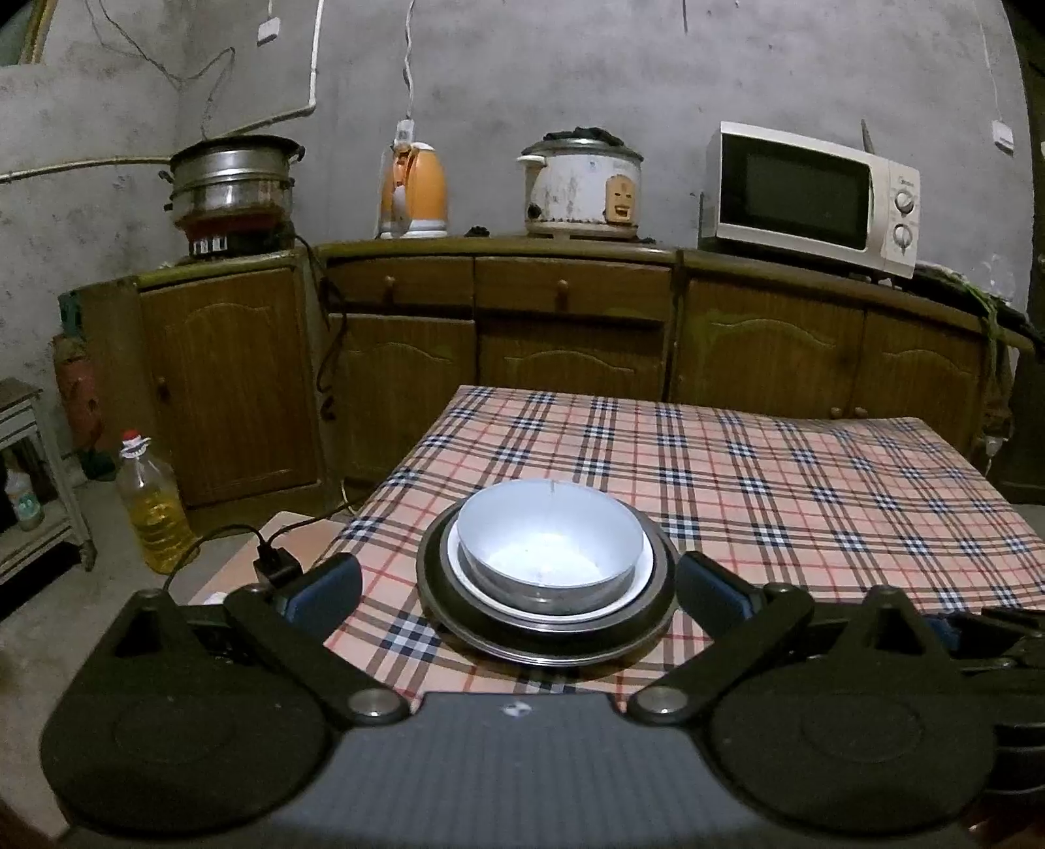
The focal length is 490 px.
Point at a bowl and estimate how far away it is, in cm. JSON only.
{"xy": [546, 546], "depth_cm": 36.6}
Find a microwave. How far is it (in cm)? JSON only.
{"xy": [789, 192], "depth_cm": 74.1}
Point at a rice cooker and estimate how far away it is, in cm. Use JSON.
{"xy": [582, 175], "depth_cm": 88.9}
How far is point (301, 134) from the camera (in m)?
1.283
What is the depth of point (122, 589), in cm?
83.9
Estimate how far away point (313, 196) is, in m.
1.369
